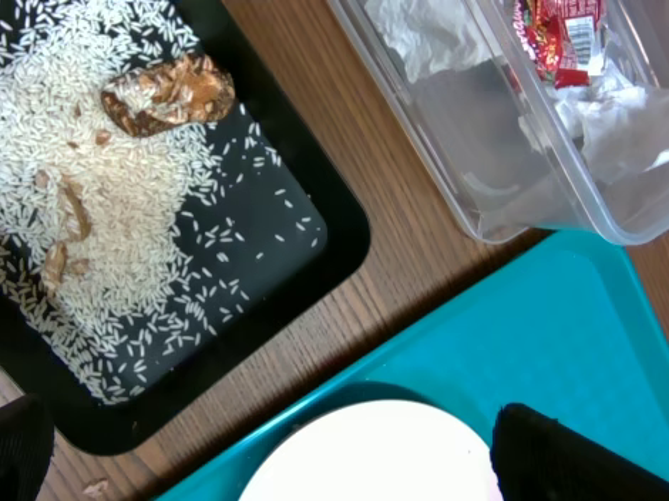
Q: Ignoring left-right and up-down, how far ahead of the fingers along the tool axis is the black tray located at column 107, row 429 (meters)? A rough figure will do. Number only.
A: 0.11
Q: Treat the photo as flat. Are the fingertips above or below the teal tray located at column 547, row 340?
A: below
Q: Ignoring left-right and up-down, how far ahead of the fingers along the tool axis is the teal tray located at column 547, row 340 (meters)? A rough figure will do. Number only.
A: 0.19
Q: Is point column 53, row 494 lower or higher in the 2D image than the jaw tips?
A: lower
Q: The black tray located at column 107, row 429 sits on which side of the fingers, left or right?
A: left
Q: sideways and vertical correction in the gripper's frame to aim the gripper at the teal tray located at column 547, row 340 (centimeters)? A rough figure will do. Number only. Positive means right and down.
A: 19, 12
